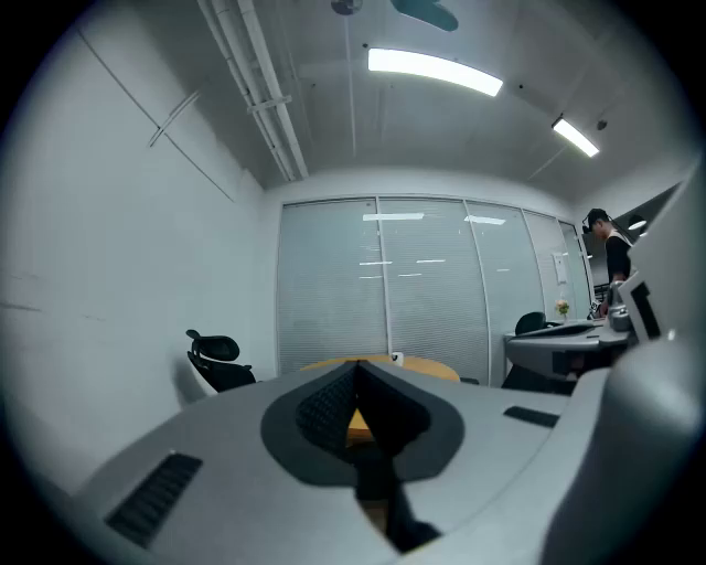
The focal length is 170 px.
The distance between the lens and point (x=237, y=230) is 130.0 cm.
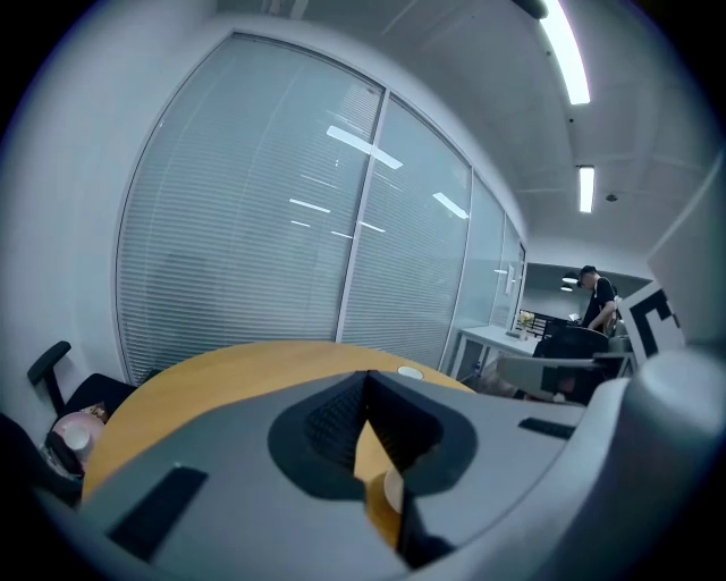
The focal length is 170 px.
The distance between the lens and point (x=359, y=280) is 87.3 cm.
